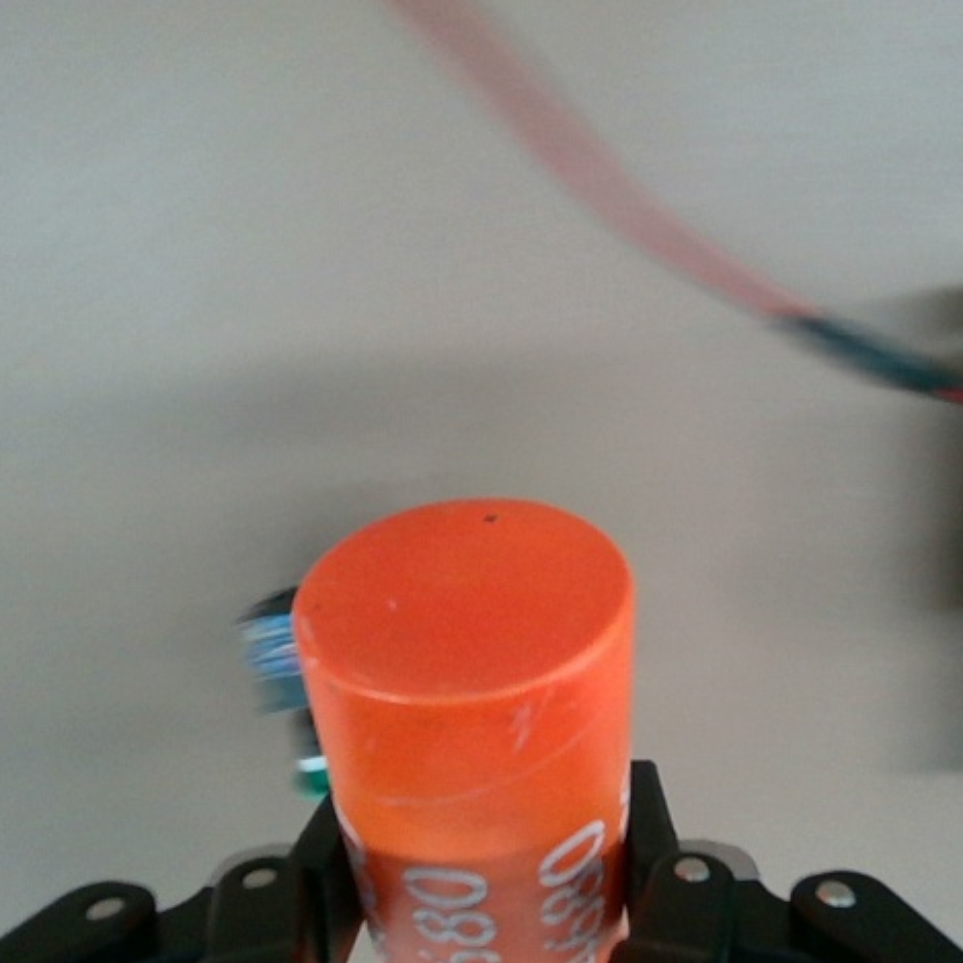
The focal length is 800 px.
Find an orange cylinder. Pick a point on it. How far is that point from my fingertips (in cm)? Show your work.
Where the fingertips would meet: at (500, 802), depth ~ 16.4 cm
Orange cylinder: at (465, 627), depth ~ 9.9 cm
Forward = object depth - fingertip depth = 9.9 - 16.4 = -6.5 cm
Right of the fingertips ~ 0.0 cm
Down from the fingertips ~ -4.7 cm
Total distance = sqrt(forward**2 + right**2 + down**2) = sqrt((-6.5)**2 + 0.0**2 + (-4.7)**2) = 8.0 cm
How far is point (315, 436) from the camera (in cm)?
29.2
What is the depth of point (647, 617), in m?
0.30
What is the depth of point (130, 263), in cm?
27.7
